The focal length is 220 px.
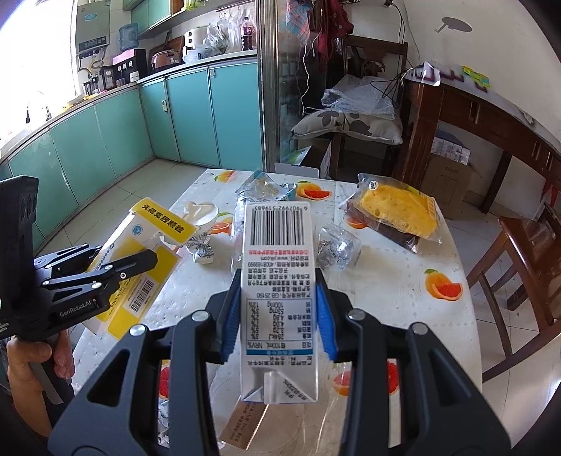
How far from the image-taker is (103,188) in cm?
129.2

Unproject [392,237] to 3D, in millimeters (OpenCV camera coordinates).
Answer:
(174, 27, 301)

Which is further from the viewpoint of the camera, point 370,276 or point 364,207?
point 364,207

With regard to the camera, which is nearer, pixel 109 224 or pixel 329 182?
pixel 329 182

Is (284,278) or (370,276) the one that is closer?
(284,278)

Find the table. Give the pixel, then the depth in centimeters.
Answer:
[403, 281], 25.1 centimeters

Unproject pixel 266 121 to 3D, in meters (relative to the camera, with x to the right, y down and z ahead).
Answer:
(-0.048, -0.376, 0.765)

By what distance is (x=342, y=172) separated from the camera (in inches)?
52.09

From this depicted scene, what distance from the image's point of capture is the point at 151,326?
207 millimetres

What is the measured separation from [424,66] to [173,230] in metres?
0.61

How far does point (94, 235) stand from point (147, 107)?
106.4 centimetres

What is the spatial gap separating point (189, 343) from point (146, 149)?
78.98 inches

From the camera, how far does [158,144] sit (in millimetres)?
1534

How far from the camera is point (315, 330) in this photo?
3.57 inches

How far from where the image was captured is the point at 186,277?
26.6 cm

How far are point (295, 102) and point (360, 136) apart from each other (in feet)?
1.11

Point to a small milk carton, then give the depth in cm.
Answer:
[277,281], 10.2 cm

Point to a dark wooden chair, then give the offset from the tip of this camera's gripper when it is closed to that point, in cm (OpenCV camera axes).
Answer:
(379,49), offset (58.8, -104.0, 74.1)

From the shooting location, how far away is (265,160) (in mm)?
878

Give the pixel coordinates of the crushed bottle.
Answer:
[240,217]

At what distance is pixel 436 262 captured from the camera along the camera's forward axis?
26.6cm
